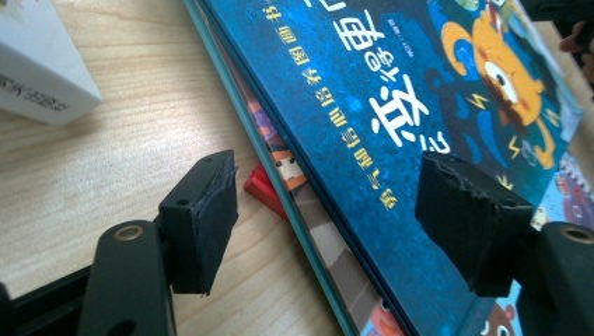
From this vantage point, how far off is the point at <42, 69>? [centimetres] Approx. 6.9 centimeters.
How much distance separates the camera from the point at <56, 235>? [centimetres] Approx. 8.9 centimeters.
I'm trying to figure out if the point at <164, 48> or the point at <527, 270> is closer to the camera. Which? The point at <527, 270>.
